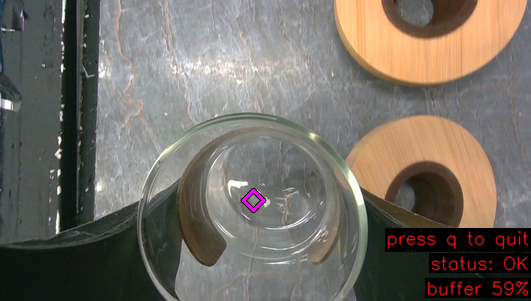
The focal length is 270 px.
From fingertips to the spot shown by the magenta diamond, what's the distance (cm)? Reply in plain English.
Straight-line range from the fingertips to the spot shown by the magenta diamond: 7.4 centimeters.
